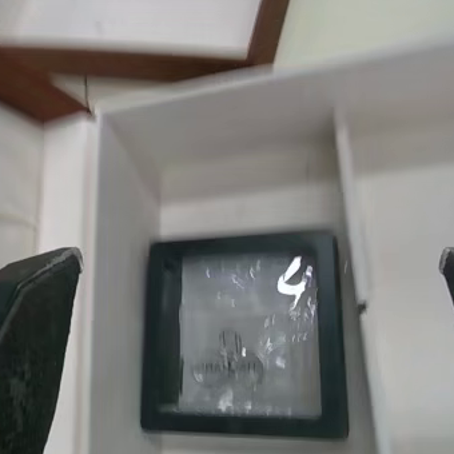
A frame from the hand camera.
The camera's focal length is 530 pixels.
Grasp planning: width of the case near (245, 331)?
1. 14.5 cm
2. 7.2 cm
2
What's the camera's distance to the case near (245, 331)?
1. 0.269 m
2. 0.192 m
2
